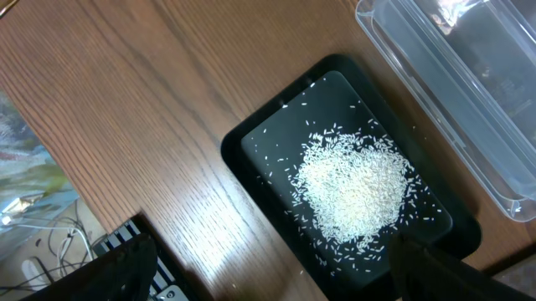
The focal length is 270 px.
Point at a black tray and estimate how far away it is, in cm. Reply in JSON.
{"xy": [332, 96], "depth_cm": 34.2}
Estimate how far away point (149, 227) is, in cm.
38.7
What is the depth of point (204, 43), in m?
0.36
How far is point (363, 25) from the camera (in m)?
0.33
